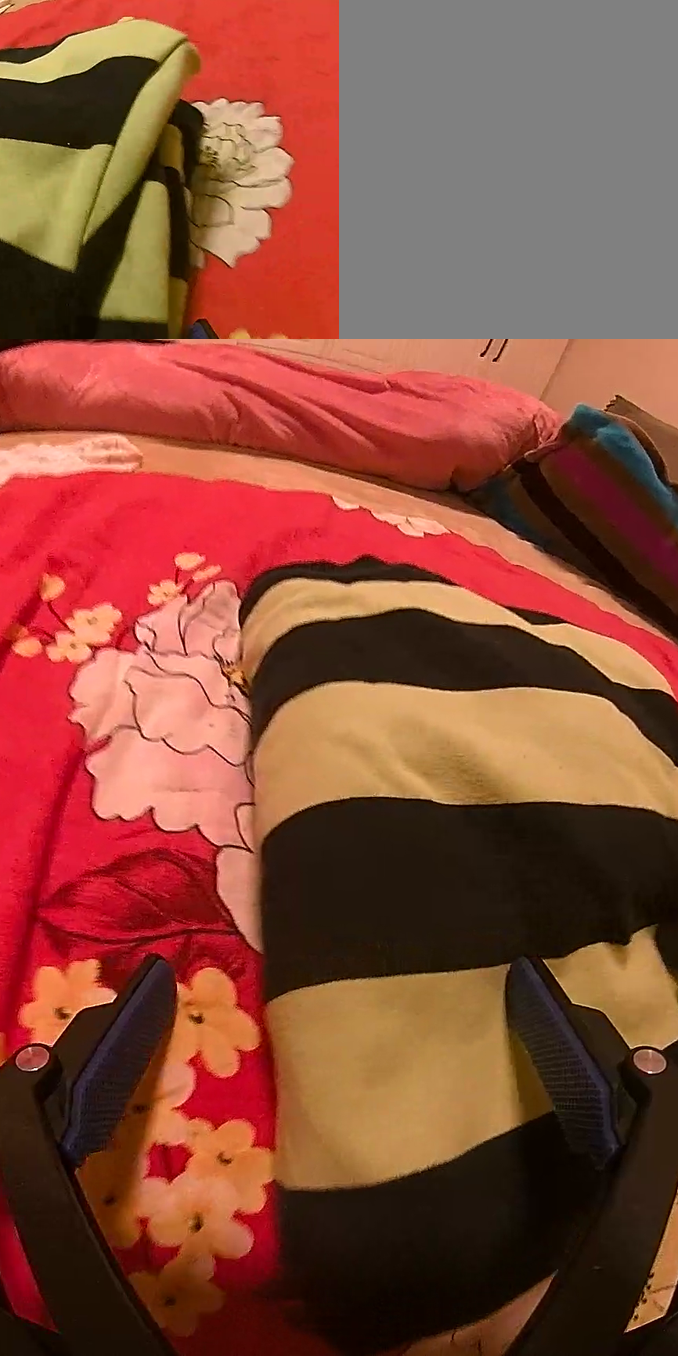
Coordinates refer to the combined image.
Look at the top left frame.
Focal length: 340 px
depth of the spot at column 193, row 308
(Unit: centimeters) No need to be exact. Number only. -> 12
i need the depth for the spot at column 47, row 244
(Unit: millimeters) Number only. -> 93
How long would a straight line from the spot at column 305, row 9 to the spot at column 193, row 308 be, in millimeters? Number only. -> 284
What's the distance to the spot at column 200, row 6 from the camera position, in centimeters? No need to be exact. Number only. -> 29
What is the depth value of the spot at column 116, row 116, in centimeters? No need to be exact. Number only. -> 12
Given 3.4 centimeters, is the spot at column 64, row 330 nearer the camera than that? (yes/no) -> no
